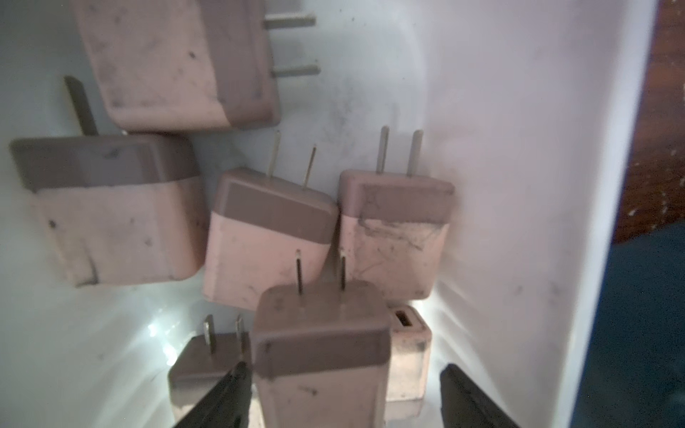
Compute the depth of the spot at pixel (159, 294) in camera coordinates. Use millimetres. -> About 107 mm.
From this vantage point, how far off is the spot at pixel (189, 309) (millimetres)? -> About 111 mm.
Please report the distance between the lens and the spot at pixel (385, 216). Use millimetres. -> About 88 mm.
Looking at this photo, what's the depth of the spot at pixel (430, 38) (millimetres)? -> About 89 mm.
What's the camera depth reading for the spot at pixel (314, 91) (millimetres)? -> About 91 mm.
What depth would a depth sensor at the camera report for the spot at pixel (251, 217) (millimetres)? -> About 82 mm.
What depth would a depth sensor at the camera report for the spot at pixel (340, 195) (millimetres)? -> About 97 mm.
